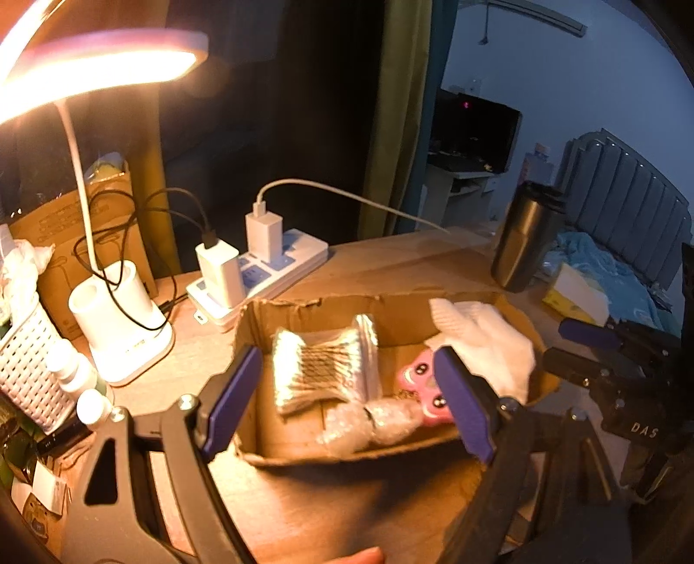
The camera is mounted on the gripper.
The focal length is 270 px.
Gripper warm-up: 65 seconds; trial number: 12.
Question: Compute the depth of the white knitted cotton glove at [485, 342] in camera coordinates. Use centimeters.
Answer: 19.8cm

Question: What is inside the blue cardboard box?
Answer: The cardboard box is brown, not blue, and it holds a bag of cotton swabs, among other things.

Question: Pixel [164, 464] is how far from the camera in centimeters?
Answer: 13.9cm

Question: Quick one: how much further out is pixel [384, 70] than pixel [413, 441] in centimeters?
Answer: 41.9cm

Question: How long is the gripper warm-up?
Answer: 65 seconds.

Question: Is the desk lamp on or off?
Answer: The desk lamp is on.

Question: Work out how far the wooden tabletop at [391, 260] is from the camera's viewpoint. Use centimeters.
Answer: 40.1cm

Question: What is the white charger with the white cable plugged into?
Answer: The white power strip.

